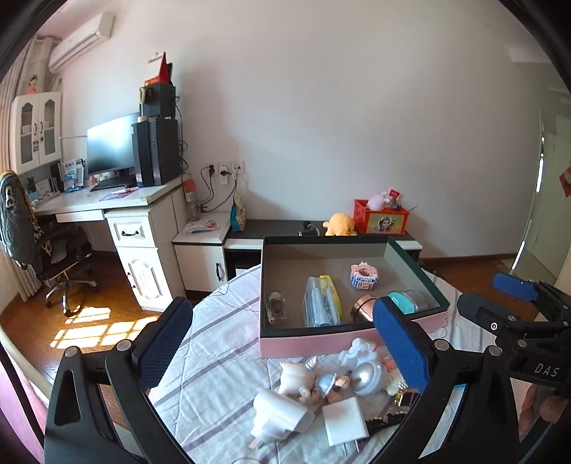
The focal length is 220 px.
### Does the camera see the spot at column 127, row 274 from a shorter distance than the spot at column 338, row 127?
yes

### Depth of the spot at column 359, row 152 from the viewer? Answer in millimetres. Answer in a sentence.
The spot at column 359, row 152 lies at roughly 1290 mm from the camera.

### The spot at column 315, row 412 or the spot at column 247, row 60: which one is farther away from the camera? Answer in a sentence.
As for the spot at column 315, row 412 and the spot at column 247, row 60, the farther away is the spot at column 247, row 60.

### I want to know how far the spot at column 119, row 303 is from the camera. Answer in millimetres. Answer in a sentence.
From the look of it, the spot at column 119, row 303 is 1170 mm from the camera.

### How far is the spot at column 172, row 391 from where the picture was taken? Answer in millimetres. Answer in a sentence.
The spot at column 172, row 391 is at a depth of 188 mm.

